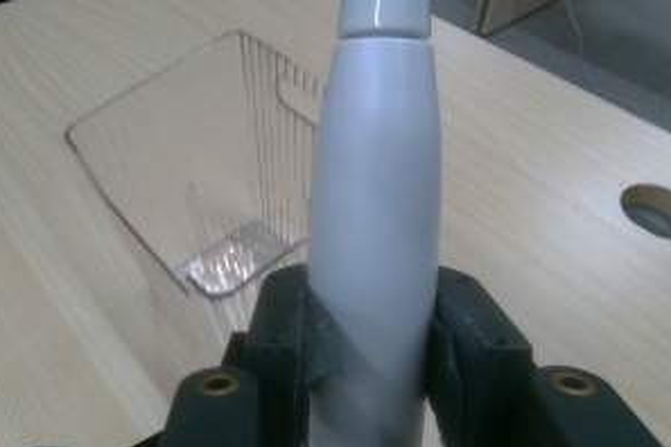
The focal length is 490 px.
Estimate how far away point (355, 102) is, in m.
0.084
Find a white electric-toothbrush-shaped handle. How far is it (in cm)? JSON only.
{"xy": [376, 193], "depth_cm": 8.4}
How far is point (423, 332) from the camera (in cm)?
9.2
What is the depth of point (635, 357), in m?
0.258
